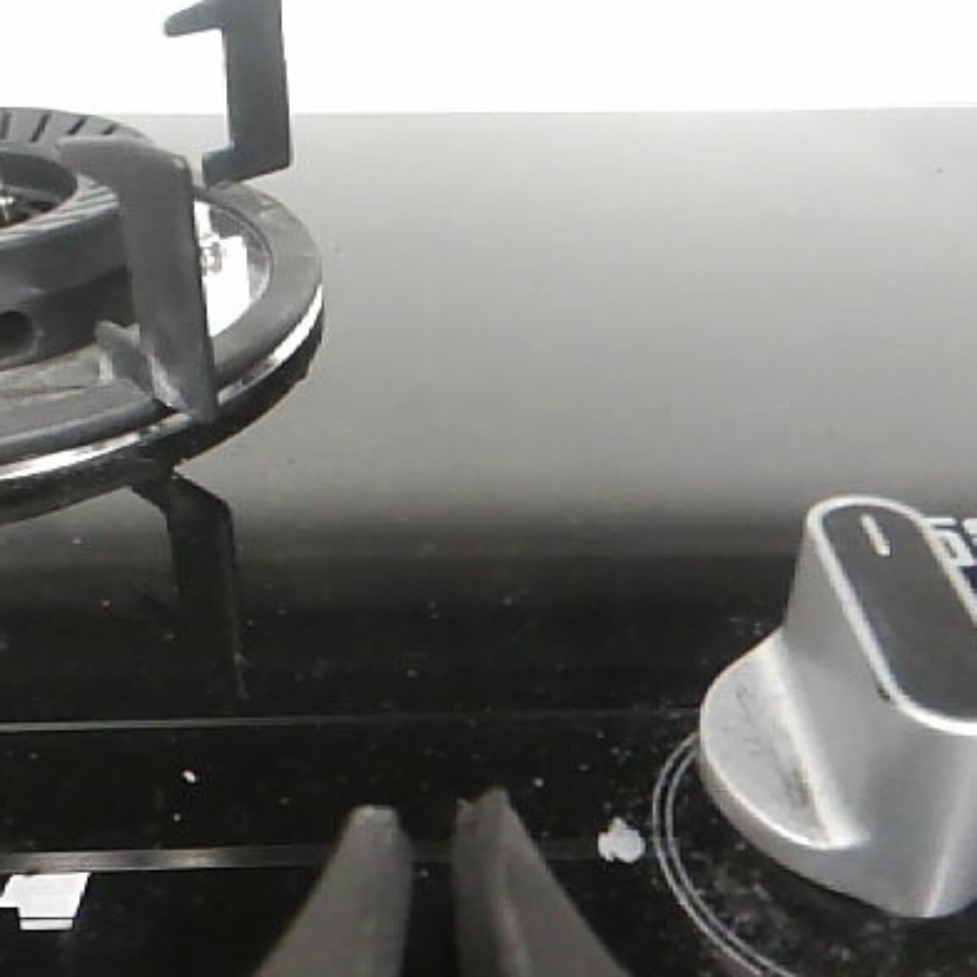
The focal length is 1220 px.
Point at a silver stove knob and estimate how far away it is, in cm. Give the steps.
Pixel: (881, 724)
Opposite edges: (813, 880), (975, 593)
Size in pixels = √((975 - 813)² + (880 - 593)²) = 330 px
True size ≈ 3.8 cm
Depth = focal length × true size / size in pixels = 1220 × 3.8 / 330 = 14.0 cm
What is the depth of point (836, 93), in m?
0.567
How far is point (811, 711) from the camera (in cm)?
14.8
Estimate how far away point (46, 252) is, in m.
0.266
